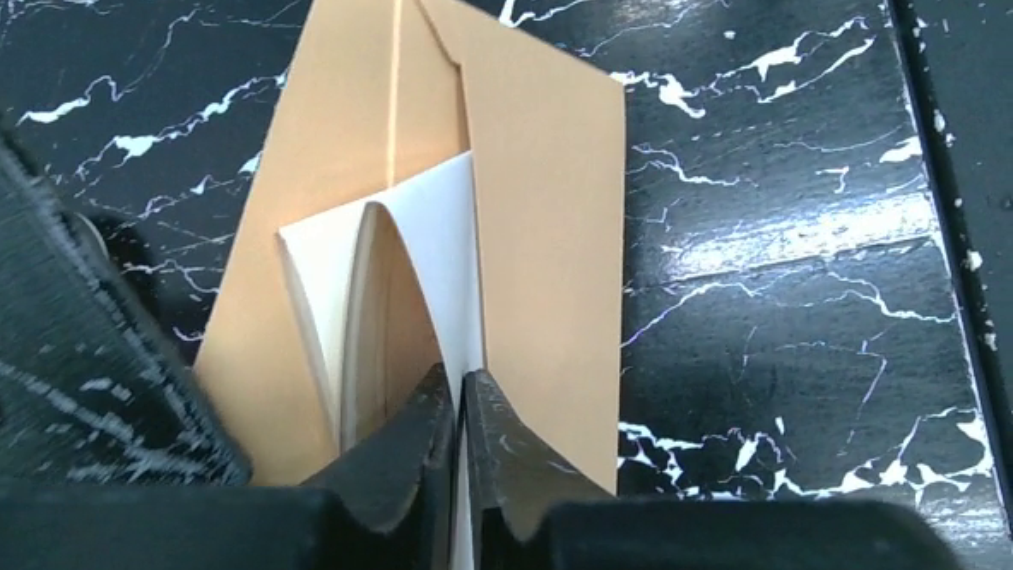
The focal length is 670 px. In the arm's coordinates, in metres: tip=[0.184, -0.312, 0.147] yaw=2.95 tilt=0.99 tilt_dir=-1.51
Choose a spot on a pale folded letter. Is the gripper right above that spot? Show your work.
Pale folded letter: at (414, 252)
Spot straight below the gripper: (459, 387)
Offset right in the image ~ -0.005 m
Offset up in the image ~ 0.029 m
Image right, in the arm's axes = (cos(yaw), sin(yaw)) = (cos(2.95), sin(2.95)) = (-0.982, 0.190)
Image up, in the arm's axes = (-sin(yaw), cos(yaw)) = (-0.190, -0.982)
Move = offset right * image right + offset up * image up = -0.005 * (-0.982, 0.190) + 0.029 * (-0.190, -0.982) = (-0.001, -0.029) m
Goal = tip + move = (0.184, -0.312) + (-0.001, -0.029) = (0.183, -0.341) m
Distance to move = sqrt((-0.001)**2 + (-0.029)**2) = 0.029 m
Lined up (within 0.02 m)? 0.029 >= 0.02, so no
